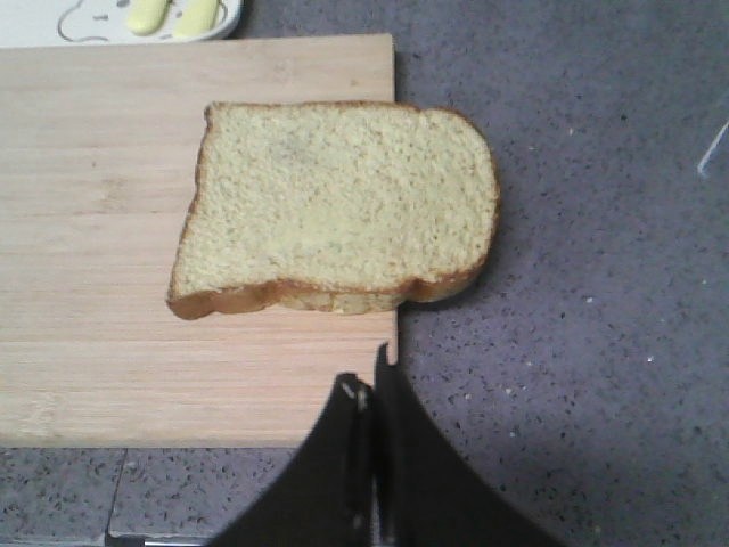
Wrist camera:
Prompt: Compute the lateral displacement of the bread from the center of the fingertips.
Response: Roughly 1.0cm left.

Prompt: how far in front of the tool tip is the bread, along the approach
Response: 14.6cm.

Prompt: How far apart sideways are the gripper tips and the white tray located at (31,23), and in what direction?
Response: From here, 23.0cm left.

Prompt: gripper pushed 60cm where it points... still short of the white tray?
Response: no

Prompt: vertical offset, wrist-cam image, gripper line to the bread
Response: Approximately 0.5cm up.

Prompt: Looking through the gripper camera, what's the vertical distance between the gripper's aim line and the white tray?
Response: That's 8.7cm up, gripper frame.

